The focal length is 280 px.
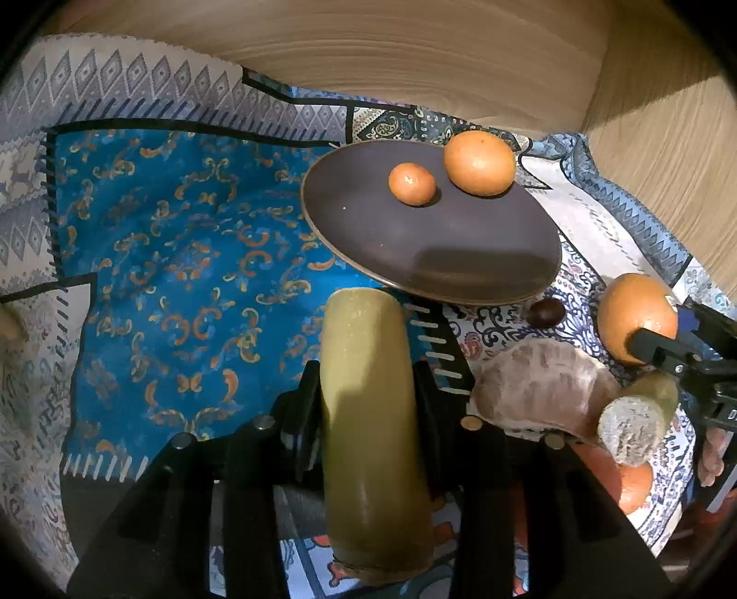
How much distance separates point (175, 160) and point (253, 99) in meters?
0.081

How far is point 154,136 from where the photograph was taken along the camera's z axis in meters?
0.115

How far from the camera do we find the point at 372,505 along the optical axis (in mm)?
65

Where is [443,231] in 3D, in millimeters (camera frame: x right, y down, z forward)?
(52, -45, 187)

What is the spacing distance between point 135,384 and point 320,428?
0.105 m

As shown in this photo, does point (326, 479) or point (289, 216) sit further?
point (289, 216)

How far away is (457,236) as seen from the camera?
0.186m

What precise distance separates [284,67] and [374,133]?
0.385 ft

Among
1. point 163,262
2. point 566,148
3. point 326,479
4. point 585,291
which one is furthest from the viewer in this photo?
point 566,148

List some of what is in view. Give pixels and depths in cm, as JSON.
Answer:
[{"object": "yellow stalk", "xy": [373, 414], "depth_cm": 8.3}]

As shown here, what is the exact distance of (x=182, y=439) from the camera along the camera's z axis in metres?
0.061

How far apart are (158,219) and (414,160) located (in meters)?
0.220

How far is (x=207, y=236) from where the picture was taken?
0.161m

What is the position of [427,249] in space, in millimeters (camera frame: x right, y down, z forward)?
(37, -30, 174)

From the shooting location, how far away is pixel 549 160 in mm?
313

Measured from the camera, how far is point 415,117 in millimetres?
268

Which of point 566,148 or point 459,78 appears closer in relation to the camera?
point 459,78

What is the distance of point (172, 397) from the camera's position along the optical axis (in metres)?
0.105
